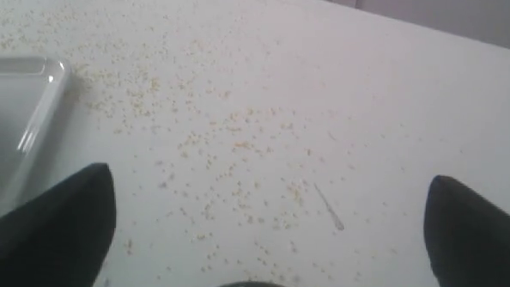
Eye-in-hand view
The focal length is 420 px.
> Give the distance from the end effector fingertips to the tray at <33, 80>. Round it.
12 inches
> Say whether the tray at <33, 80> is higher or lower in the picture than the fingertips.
higher
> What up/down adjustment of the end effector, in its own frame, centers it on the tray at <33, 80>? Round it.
down: 2 inches
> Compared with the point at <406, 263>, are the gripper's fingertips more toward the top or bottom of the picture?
top
